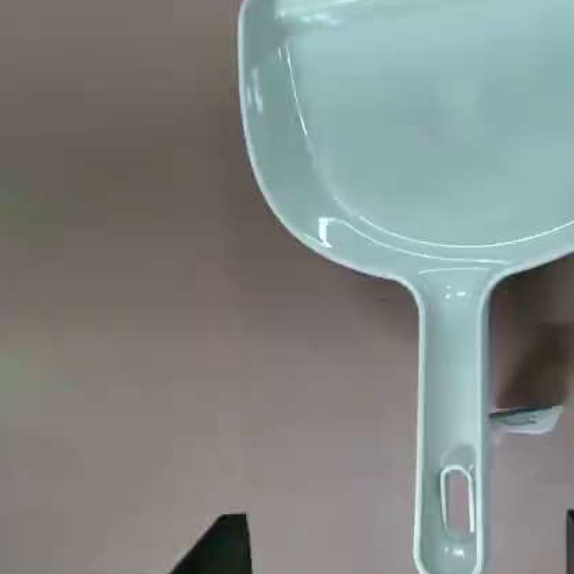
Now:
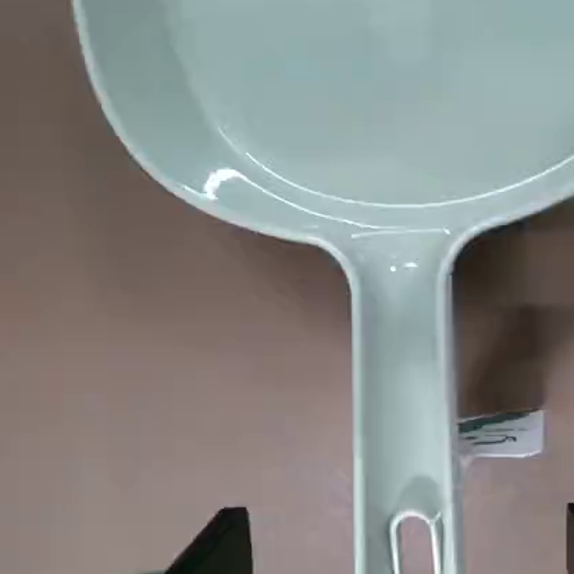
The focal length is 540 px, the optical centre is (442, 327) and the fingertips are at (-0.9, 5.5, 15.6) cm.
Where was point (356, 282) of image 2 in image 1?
[422, 306]
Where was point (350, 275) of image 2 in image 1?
[418, 301]
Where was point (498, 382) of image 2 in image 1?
[530, 382]
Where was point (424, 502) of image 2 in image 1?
[464, 460]
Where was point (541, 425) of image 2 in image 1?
[558, 414]
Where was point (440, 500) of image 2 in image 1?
[475, 459]
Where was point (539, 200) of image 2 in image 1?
[556, 249]
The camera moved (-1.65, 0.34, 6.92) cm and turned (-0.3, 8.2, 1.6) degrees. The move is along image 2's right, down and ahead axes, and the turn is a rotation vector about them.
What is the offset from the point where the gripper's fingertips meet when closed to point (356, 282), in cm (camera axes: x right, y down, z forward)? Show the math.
Same point in image 1: (422, 306)
Lens distortion: small, but there's too little parallax to triangulate reliably
Depth by eye ≈ 15.3 cm
Right of the camera = (x - centre x) × depth / focal length = (356 - 442) × 15.3 / 540 = -2.4 cm
Down from the camera = (y - centre y) × depth / focal length = (282 - 327) × 15.3 / 540 = -1.3 cm
From the fingertips = (right, down, depth) - fingertips = (-2.4, -1.3, 15.3) - (-0.9, 5.5, 15.6) = (-1.5, -6.8, -0.3) cm
Between the fingers? no
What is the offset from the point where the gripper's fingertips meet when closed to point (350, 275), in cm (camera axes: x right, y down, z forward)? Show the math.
Same point in image 1: (418, 301)
Lens distortion: small
With the camera's turn undone = (418, 301) rotated by (0.3, -8.2, -1.6) degrees = (339, 299)
Disparity in y = 299 - 275 = 24 px
Pixels from centre = 299 - 327 = -28 px
Depth = (focal length × move down - pixels from centre × move ahead) / disparity = (540 × 0.34 - (-28) × 6.92) / 24 = (183.6 - (-193.76)) / 24 = 377.36 / 24 = 15.7 cm
Right of the camera = (x - centre x) × depth / focal length = (350 - 442) × 15.7 / 540 = -2.7 cm
Down from the camera = (y - centre y) × depth / focal length = (275 - 327) × 15.7 / 540 = -1.5 cm
From the fingertips = (right, down, depth) - fingertips = (-2.7, -1.5, 15.7) - (-0.9, 5.5, 15.6) = (-1.8, -7.0, 0.1) cm
Between the fingers? no
